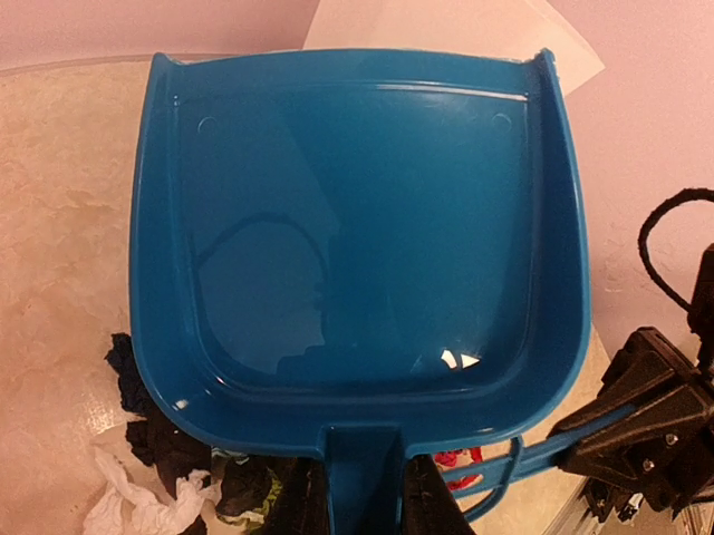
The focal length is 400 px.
less depth (the point at [643, 488] vs the point at [508, 244]) = The point at [508, 244]
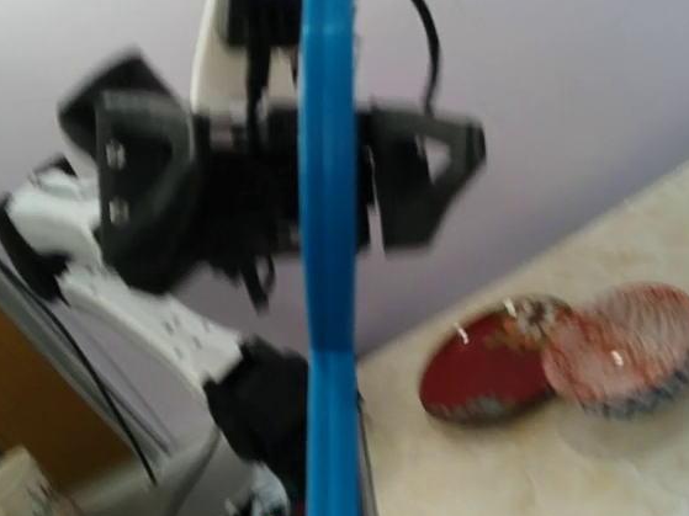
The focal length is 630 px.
less depth (the point at [627, 419] vs the point at [155, 487]) = The point at [627, 419]
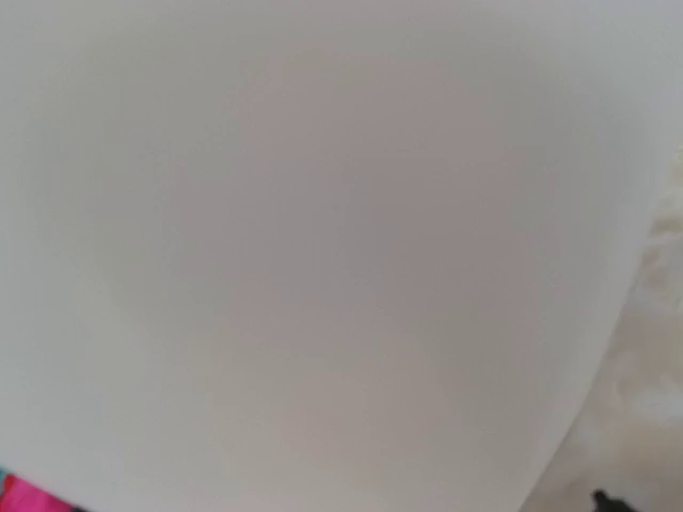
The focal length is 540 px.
less depth (the point at [667, 486] vs the point at [670, 352]) = The point at [667, 486]
